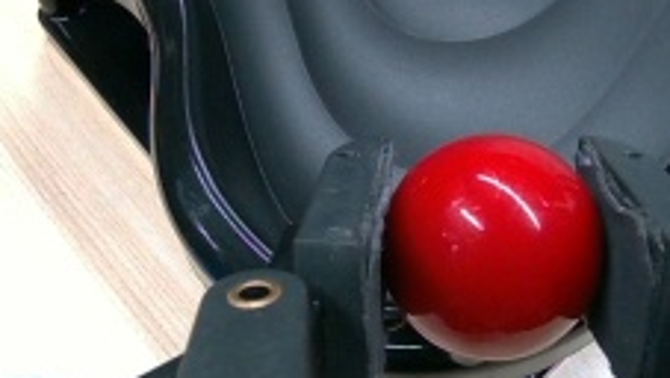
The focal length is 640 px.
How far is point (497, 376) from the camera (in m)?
0.109
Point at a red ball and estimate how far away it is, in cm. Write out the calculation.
Position in the image: (494, 220)
Edges: (492, 137), (492, 358)
Size in pixels = 358 − 137 = 221 px
Actual size ≈ 3.0 cm
Depth = focal length × actual size / size in pixels = 640 × 3.0 / 221 = 8.7 cm
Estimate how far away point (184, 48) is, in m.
0.146
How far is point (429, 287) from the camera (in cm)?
8.5
